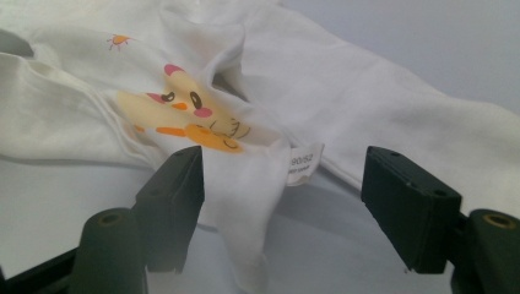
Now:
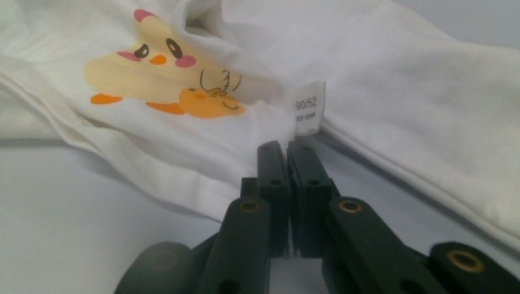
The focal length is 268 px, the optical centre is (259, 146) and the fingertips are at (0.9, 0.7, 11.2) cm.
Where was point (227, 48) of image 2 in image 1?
[244, 104]
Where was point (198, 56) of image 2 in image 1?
[215, 110]
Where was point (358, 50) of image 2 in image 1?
[359, 102]
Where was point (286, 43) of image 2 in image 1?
[296, 94]
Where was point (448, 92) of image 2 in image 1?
[438, 140]
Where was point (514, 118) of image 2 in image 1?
[496, 163]
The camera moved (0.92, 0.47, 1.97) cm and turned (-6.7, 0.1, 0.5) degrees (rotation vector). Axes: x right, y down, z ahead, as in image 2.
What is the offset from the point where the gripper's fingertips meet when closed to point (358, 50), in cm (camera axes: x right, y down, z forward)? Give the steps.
In image 1: (359, 102)
Lens distortion: small
Without the rotation = (359, 102) rotated by (6.7, -0.1, -0.5) degrees = (361, 68)
Disparity in y = 68 - 50 = 18 px
Pixels from centre = 68 - 146 = -78 px
Depth = (focal length * move down - pixels from centre * move ahead) / disparity = (268 * 0.47 - (-78) * 1.97) / 18 = (125.96 - (-153.66)) / 18 = 279.62 / 18 = 15.5 cm
Right of the camera = (x - centre x) * depth / focal length = (358 - 259) * 15.5 / 268 = 5.7 cm
Down from the camera = (y - centre y) * depth / focal length = (50 - 146) * 15.5 / 268 = -5.6 cm
Offset = (right, down, depth) - fingertips = (5.7, -5.6, 15.5) - (0.9, 0.7, 11.2) = (4.8, -6.3, 4.3) cm
Between the fingers? no
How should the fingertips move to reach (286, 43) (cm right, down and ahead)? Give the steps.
In image 1: (296, 94)
Lens distortion: small
Without the rotation = (296, 94) rotated by (6.7, -0.1, -0.5) degrees = (296, 60)
Disparity in y = 60 - 43 = 17 px
Pixels from centre = 60 - 146 = -86 px
Depth = (focal length * move down - pixels from centre * move ahead) / disparity = (268 * 0.47 - (-86) * 1.97) / 17 = (125.96 - (-169.42)) / 17 = 295.38 / 17 = 17.4 cm
Right of the camera = (x - centre x) * depth / focal length = (286 - 259) * 17.4 / 268 = 1.8 cm
Down from the camera = (y - centre y) * depth / focal length = (43 - 146) * 17.4 / 268 = -6.7 cm
Offset = (right, down, depth) - fingertips = (1.8, -6.7, 17.4) - (0.9, 0.7, 11.2) = (0.9, -7.4, 6.2) cm
Between the fingers? no
